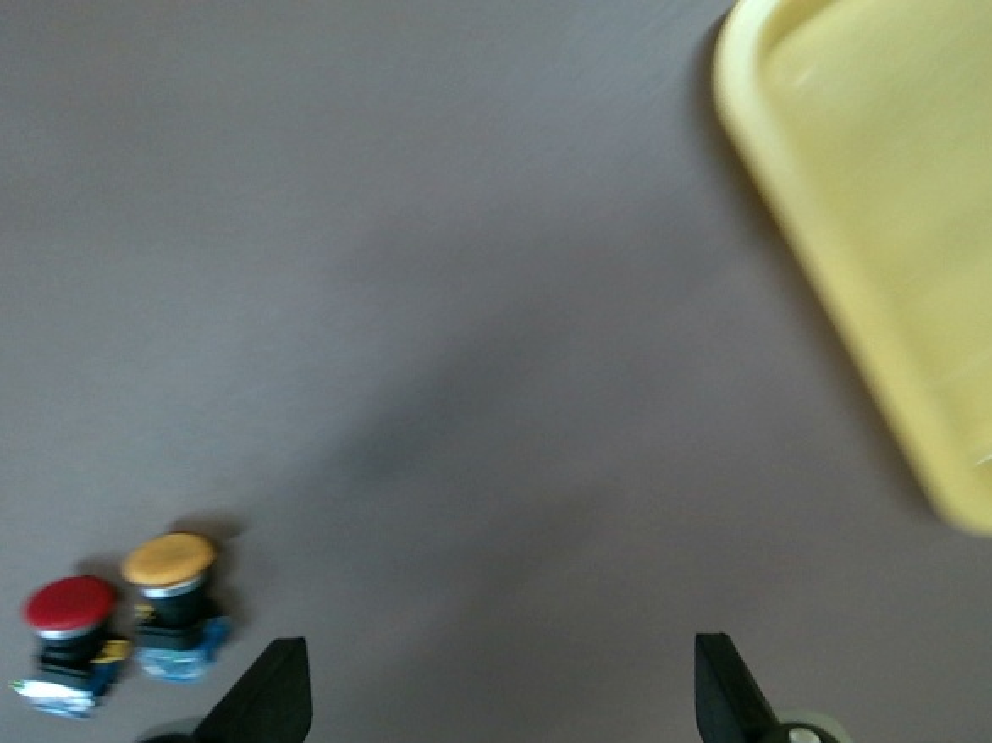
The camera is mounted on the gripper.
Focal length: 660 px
Question: To get to the yellow tray at (914, 187), does the red-capped button at (70, 618) need to travel up or down in the frame?
Answer: Up

Question: The yellow-capped button at (171, 577) stays put; if you carried the yellow tray at (914, 187) there, would you move it right or left across the image?
Answer: Left

Question: Horizontal direction for moving the yellow tray at (914, 187) to the red-capped button at (70, 618)? (left/right)
Answer: Left

Question: On screen, must the yellow-capped button at (171, 577) move down or up to reach the yellow tray at (914, 187)?
Answer: Up

